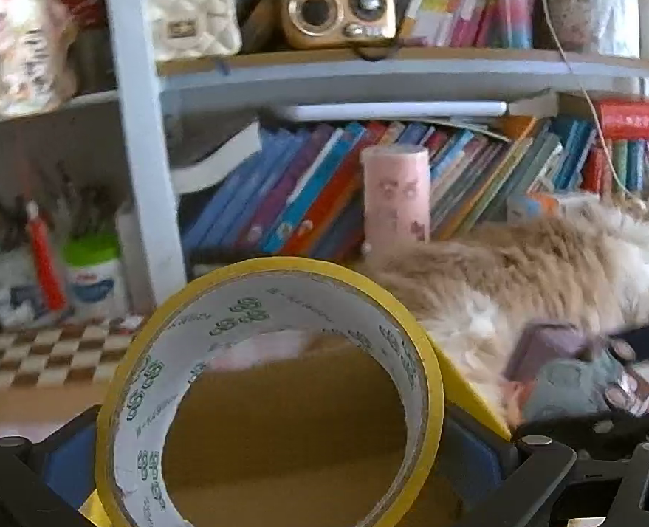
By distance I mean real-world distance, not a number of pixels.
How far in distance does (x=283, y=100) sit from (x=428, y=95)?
0.210 m

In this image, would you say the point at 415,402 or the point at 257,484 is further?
the point at 257,484

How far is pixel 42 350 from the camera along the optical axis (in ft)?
1.758

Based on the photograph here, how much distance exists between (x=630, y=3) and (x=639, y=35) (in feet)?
0.172

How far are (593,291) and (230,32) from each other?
47.3cm

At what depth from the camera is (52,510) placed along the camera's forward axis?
0.067 meters

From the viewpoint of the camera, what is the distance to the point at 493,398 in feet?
1.478

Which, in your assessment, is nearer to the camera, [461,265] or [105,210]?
[461,265]

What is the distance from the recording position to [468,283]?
527 millimetres

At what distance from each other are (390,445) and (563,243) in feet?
1.014

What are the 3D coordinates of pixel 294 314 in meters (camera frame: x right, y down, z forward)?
(-0.007, 0.013, 0.139)

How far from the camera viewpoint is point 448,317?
50.1 centimetres

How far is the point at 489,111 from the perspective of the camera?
703mm

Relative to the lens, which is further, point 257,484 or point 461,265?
point 461,265

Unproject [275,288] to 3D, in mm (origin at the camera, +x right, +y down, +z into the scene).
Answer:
(-12, 6, 132)

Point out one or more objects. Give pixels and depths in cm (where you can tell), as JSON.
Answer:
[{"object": "pink cylinder", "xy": [396, 197], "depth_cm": 64.3}, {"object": "crowded bookshelf", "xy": [421, 64]}]

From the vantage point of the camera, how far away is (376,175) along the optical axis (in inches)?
25.23

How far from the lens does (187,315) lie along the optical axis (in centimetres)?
12.6
